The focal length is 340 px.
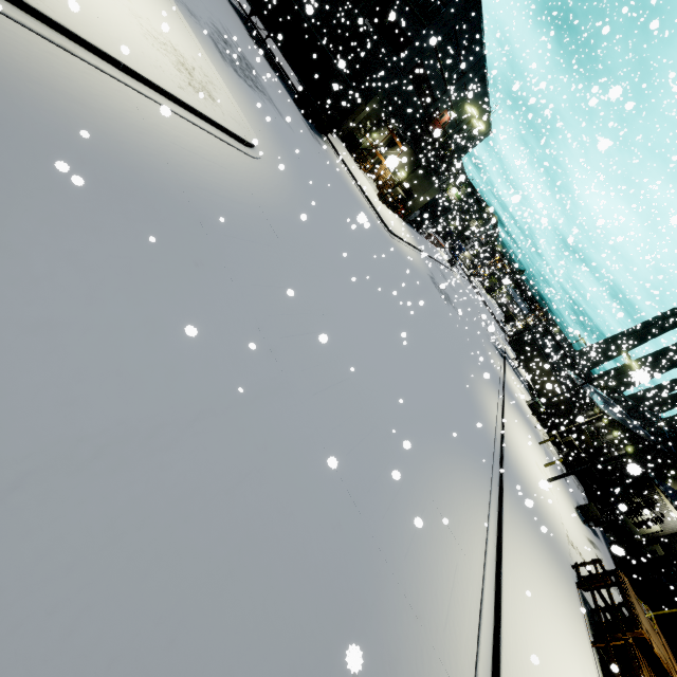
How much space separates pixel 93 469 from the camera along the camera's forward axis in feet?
11.4

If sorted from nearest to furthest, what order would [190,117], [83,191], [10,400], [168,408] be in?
1. [10,400]
2. [168,408]
3. [83,191]
4. [190,117]

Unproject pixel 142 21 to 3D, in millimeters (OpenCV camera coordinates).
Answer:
(-5946, -9601, 10258)

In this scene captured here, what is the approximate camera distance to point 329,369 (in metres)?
8.23

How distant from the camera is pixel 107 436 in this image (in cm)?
372

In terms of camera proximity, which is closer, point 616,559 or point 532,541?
point 532,541

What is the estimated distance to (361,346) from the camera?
10.5 m

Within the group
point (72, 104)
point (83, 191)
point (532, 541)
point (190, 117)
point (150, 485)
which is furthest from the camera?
point (532, 541)

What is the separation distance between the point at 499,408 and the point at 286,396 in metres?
20.3

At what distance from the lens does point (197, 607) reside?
11.5 feet

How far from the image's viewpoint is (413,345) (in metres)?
15.0

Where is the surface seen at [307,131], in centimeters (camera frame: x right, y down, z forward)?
(-215, -1422, 2328)

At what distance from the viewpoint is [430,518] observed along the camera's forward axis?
8125 mm

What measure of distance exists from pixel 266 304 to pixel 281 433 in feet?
10.1

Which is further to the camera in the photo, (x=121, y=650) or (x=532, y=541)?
(x=532, y=541)

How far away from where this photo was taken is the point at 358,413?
8.18 m

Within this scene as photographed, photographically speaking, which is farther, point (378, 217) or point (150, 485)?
point (378, 217)

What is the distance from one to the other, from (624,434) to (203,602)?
166ft

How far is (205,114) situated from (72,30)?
137 inches

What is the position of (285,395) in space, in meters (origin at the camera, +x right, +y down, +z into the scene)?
(-1.02, 1.08, 6.43)

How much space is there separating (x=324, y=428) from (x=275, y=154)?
1258 cm

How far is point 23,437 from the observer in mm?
3176

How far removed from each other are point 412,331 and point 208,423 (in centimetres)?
1265
